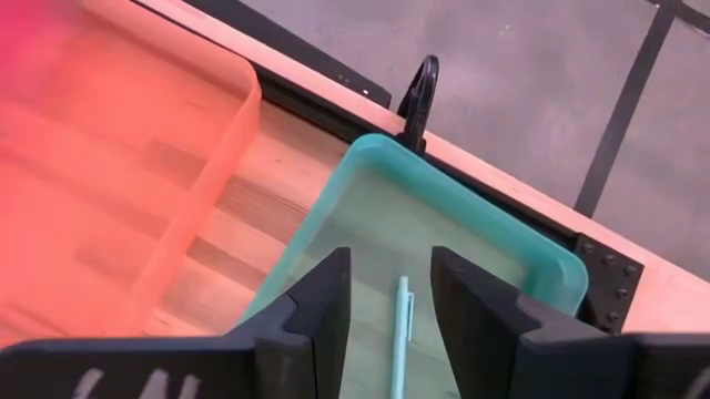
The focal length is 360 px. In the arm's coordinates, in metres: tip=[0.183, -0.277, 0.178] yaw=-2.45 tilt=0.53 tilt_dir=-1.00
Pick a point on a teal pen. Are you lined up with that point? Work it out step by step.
Teal pen: pixel (405, 297)
Where the gripper would land: (358, 261)
Gap right in the image ≈ 0.037 m
Gap up in the image ≈ -0.028 m
Image right, in the arm's axes = (cos(yaw), sin(yaw)) = (cos(-2.45), sin(-2.45)) = (-0.770, -0.638)
Image up, in the arm's axes = (-sin(yaw), cos(yaw)) = (0.638, -0.770)
Move = gap right × image right + gap up × image up = 0.037 × (-0.770, -0.638) + (-0.028) × (0.638, -0.770) = (-0.046, -0.002) m
New position = tip + move = (0.183, -0.277) + (-0.046, -0.002) = (0.137, -0.279) m
Distance to move = √((-0.046)² + (-0.002)²) = 0.046 m
Lined up (within 0.02 m)? 0.046 ≥ 0.02, so no
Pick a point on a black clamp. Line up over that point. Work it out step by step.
Black clamp: pixel (415, 105)
Where the gripper would land: (358, 261)
Gap right in the image ≈ 0.041 m
Gap up in the image ≈ 0.119 m
Image right, in the arm's axes = (cos(yaw), sin(yaw)) = (cos(-2.45), sin(-2.45)) = (-0.770, -0.638)
Image up, in the arm's axes = (-sin(yaw), cos(yaw)) = (0.638, -0.770)
Move = gap right × image right + gap up × image up = 0.041 × (-0.770, -0.638) + 0.119 × (0.638, -0.770) = (0.044, -0.118) m
New position = tip + move = (0.183, -0.277) + (0.044, -0.118) = (0.227, -0.395) m
Distance to move = √(0.044² + (-0.118)²) = 0.126 m
Lined up already (within 0.02 m)? 0.126 ≥ 0.02, so no
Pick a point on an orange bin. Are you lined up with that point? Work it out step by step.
Orange bin: pixel (129, 104)
Where the gripper would land: (358, 261)
Gap right in the image ≈ -0.189 m
Gap up in the image ≈ 0.126 m
Image right, in the arm's axes = (cos(yaw), sin(yaw)) = (cos(-2.45), sin(-2.45)) = (-0.770, -0.638)
Image up, in the arm's axes = (-sin(yaw), cos(yaw)) = (0.638, -0.770)
Move = gap right × image right + gap up × image up = -0.189 × (-0.770, -0.638) + 0.126 × (0.638, -0.770) = (0.226, 0.024) m
New position = tip + move = (0.183, -0.277) + (0.226, 0.024) = (0.409, -0.253) m
Distance to move = √(0.226² + 0.024²) = 0.227 m
Lined up (within 0.02 m)? 0.227 ≥ 0.02, so no
